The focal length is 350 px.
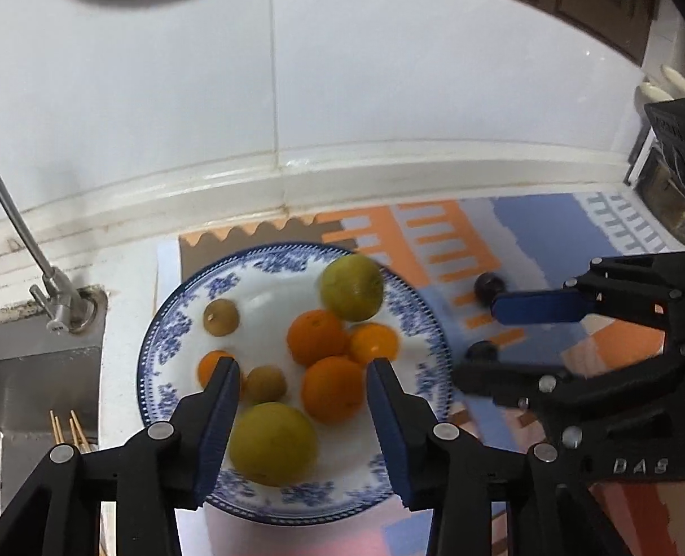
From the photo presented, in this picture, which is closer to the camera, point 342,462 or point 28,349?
point 342,462

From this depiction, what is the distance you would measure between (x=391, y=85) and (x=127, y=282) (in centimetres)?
31.3

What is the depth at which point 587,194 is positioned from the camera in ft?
1.49

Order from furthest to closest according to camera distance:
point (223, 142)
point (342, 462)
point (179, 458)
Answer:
point (223, 142), point (342, 462), point (179, 458)

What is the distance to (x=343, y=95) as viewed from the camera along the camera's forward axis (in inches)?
11.51

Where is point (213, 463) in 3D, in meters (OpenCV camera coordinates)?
(-0.033, 0.049, 0.077)

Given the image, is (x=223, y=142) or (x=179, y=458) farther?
(x=223, y=142)

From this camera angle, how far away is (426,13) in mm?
246

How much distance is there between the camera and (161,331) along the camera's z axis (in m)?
0.23

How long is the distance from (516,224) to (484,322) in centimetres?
16.5

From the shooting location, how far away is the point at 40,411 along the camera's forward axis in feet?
0.63

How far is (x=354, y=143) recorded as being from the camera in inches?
13.28

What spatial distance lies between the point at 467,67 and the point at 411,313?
0.27 m

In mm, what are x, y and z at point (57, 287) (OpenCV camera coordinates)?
(-237, 8, 218)

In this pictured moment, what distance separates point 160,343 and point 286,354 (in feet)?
0.30

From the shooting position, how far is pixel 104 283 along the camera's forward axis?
0.27 metres

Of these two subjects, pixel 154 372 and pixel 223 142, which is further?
pixel 223 142

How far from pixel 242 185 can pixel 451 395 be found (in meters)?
0.26

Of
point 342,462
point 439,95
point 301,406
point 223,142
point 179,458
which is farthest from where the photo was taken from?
point 439,95

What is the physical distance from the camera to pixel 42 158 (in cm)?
21.6

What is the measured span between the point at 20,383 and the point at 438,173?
0.49 meters

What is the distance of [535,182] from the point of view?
1.464 feet

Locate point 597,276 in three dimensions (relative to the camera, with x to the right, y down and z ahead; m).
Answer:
(0.138, -0.001, 0.150)
